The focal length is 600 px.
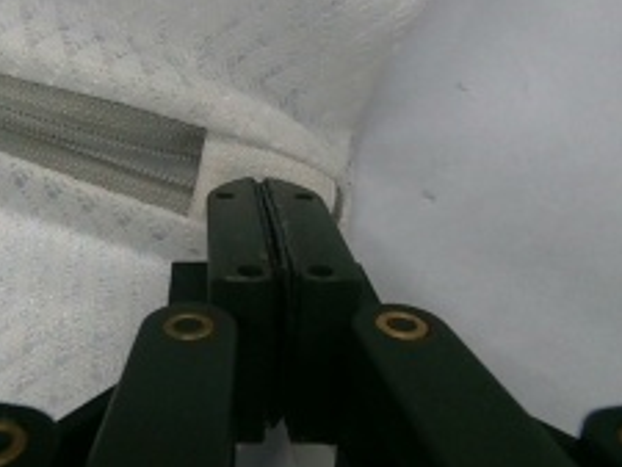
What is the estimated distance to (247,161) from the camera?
3.79 inches

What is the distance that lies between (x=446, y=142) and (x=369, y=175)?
18 mm

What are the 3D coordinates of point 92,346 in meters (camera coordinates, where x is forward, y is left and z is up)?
(0.087, 0.033, -0.017)

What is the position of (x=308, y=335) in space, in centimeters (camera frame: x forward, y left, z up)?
(7.4, 0.1, -1.2)

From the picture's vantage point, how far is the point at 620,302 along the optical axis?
0.388ft

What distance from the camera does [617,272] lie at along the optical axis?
12.0 centimetres

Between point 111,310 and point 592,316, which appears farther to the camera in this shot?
point 592,316

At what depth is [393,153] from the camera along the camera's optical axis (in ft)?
0.408

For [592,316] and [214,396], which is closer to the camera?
[214,396]

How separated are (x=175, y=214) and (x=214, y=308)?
2.8 centimetres

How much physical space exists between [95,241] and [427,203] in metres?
0.064

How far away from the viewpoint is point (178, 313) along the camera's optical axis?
2.72 inches

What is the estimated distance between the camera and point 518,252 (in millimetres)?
120

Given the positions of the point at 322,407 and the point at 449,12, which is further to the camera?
the point at 449,12

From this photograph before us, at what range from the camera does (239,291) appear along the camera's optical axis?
7.2 centimetres

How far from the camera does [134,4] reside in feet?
0.315

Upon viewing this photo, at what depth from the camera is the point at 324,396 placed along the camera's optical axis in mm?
78

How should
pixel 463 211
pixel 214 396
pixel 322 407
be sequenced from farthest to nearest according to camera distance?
pixel 463 211 → pixel 322 407 → pixel 214 396

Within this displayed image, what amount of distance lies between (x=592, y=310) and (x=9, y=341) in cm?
10.0

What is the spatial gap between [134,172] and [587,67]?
0.324 feet

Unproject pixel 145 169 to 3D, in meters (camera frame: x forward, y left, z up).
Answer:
(0.096, 0.027, 0.011)

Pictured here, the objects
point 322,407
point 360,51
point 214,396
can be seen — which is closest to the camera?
point 214,396

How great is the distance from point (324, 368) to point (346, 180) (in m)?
0.043
